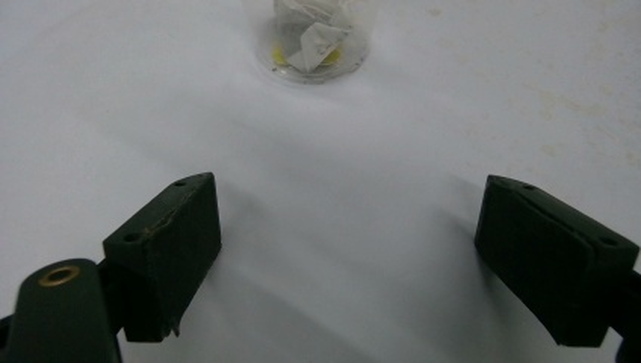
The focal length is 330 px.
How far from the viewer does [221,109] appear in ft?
0.407

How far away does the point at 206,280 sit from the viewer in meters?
0.096

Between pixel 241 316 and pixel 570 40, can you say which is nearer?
pixel 241 316

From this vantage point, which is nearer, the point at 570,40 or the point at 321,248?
the point at 321,248

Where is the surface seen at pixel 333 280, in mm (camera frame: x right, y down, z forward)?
(4, 29, 95)

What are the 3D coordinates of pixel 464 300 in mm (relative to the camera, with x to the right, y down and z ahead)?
(41, 34, 93)

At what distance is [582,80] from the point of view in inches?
5.14

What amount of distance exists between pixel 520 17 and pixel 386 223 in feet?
0.399

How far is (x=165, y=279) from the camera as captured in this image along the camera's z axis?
0.064m

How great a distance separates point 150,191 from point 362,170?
71 millimetres

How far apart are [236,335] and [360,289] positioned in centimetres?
3.6

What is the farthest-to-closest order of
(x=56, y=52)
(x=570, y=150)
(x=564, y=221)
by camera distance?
(x=56, y=52) → (x=570, y=150) → (x=564, y=221)

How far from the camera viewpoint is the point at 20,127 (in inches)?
4.72

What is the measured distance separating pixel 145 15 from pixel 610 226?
0.198 metres

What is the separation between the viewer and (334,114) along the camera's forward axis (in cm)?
12.3

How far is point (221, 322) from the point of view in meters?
0.090

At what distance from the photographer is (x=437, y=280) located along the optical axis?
9.6 cm
